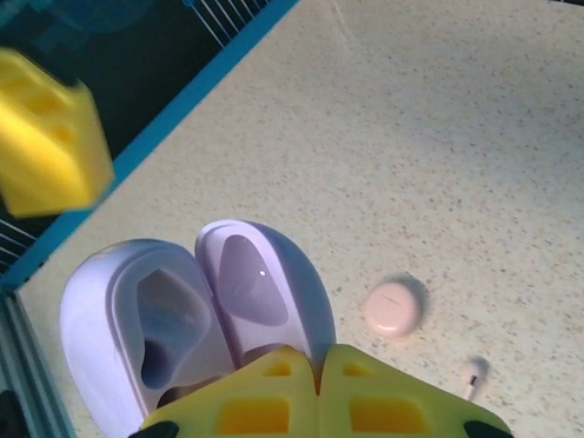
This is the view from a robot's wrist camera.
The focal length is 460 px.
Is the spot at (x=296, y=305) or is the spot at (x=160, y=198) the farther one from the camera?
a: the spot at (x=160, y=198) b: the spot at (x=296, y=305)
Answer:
a: the spot at (x=160, y=198)
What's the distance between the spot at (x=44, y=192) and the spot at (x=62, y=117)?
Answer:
1.0in.
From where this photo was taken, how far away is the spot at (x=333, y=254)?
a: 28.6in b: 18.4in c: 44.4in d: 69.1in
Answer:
b: 18.4in
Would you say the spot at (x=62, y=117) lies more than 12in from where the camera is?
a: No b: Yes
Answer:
a: No
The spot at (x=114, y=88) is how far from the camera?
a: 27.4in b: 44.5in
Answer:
a: 27.4in
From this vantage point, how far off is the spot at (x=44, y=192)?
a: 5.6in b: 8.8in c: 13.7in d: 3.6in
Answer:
a: 5.6in
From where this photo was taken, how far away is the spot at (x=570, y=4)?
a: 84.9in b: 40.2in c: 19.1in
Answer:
c: 19.1in
